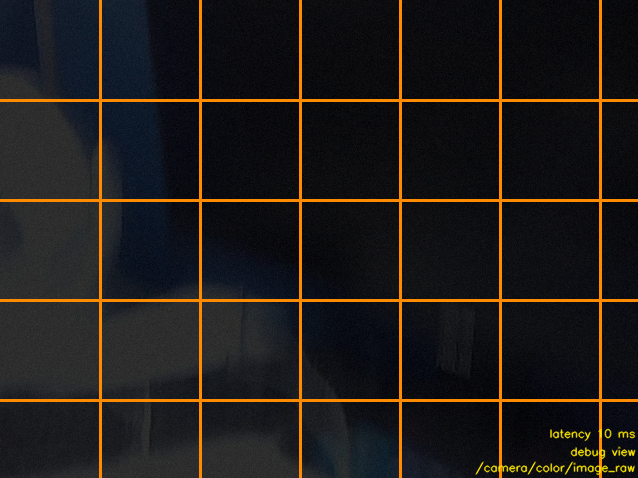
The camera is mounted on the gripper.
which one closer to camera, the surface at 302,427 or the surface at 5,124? the surface at 302,427
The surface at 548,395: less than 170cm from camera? yes
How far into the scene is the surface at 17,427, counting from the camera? 66.8cm
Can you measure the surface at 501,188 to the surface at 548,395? 27.0cm
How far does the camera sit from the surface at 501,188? 50.5cm
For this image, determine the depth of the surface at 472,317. 55.4cm
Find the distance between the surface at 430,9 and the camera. 49.8cm
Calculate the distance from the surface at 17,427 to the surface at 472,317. 38.8cm
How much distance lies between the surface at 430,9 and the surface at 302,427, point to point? 36.2cm
